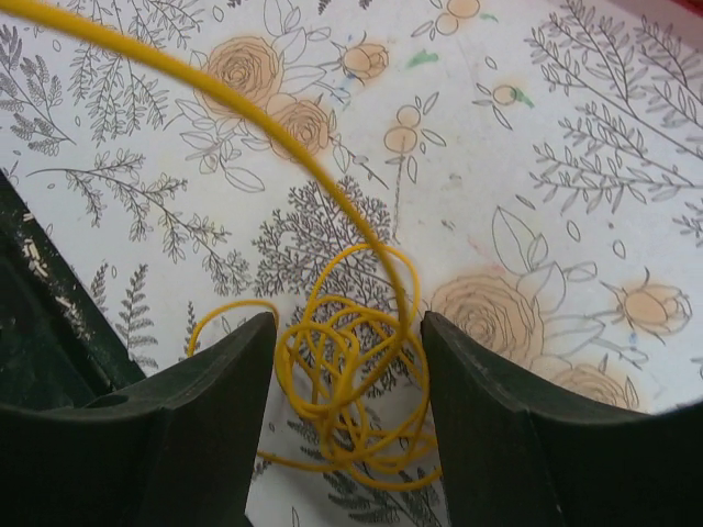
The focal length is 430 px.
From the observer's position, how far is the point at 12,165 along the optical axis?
209 millimetres

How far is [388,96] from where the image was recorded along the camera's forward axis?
172 mm

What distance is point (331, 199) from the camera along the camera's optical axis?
169 millimetres

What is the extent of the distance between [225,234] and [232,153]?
1.40 inches

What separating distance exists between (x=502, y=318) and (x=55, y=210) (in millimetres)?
201

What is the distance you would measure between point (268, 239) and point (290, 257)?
0.012 meters

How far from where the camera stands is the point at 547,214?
0.495 feet

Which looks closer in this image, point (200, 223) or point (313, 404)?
point (313, 404)

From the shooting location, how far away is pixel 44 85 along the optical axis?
0.213 metres

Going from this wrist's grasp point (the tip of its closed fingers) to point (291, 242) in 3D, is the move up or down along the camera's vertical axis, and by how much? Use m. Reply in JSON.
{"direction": "up", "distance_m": 0.029}

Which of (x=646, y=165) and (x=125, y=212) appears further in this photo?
(x=125, y=212)

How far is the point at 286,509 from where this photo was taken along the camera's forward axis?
0.154m

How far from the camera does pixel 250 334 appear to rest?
0.118 m

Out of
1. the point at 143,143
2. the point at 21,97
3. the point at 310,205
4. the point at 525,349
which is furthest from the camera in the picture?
the point at 21,97

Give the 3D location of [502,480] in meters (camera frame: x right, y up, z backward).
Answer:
(0.025, -0.035, -0.071)

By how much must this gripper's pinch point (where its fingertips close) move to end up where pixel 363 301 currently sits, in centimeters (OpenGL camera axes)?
(0.5, 0.7, -1.1)

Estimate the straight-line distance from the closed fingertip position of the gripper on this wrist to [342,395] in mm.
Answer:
26

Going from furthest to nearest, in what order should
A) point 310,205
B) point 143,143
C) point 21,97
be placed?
point 21,97
point 143,143
point 310,205

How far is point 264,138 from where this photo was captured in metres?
0.181

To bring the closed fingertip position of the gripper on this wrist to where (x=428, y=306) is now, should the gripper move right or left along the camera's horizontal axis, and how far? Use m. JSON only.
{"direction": "right", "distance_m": 0.029}

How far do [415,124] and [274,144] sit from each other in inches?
2.30

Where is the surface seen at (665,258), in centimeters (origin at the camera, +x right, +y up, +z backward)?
(10.3, 0.3, -14.0)

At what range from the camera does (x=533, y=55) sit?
16.1 cm

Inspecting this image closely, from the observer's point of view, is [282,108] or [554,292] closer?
[554,292]

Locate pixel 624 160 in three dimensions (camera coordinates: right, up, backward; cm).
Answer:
(9.5, 3.7, -14.8)

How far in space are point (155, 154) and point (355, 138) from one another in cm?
9.1

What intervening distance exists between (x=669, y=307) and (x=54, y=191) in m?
0.255
